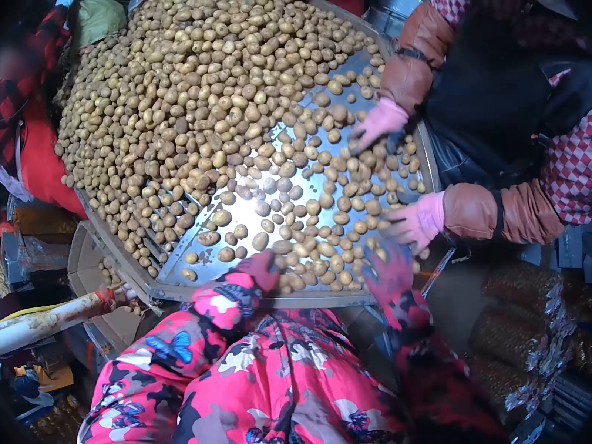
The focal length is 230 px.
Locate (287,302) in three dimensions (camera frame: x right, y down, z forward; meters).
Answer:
(-0.019, 0.169, 0.459)

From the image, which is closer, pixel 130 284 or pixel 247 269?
pixel 247 269

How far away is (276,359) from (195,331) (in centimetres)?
12.1

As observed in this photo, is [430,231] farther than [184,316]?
Yes

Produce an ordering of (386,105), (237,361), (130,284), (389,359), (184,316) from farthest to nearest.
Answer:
1. (130,284)
2. (386,105)
3. (389,359)
4. (184,316)
5. (237,361)

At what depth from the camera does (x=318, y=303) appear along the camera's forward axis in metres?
0.459

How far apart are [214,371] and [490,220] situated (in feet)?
1.608

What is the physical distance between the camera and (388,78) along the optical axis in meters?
0.360

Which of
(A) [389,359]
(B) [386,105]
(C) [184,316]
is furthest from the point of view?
(B) [386,105]

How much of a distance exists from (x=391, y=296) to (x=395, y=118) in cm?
36.0

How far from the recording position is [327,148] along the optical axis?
1.689 ft

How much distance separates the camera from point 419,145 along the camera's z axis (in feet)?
1.568

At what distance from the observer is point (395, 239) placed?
0.460m

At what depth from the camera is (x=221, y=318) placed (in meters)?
0.305

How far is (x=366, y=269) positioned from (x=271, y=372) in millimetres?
313

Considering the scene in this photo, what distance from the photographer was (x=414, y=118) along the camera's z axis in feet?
1.543

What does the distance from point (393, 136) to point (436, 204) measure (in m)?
0.172

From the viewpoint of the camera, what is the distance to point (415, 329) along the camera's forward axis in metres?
0.335

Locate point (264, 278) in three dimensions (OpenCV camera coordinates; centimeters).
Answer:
(-5.6, 9.9, 39.4)

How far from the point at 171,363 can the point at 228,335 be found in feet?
0.400

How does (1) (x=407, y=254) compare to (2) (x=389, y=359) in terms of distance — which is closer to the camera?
(2) (x=389, y=359)

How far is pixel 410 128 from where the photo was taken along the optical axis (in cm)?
49.3

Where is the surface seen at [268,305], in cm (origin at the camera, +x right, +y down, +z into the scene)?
(-6.0, 17.9, 46.4)
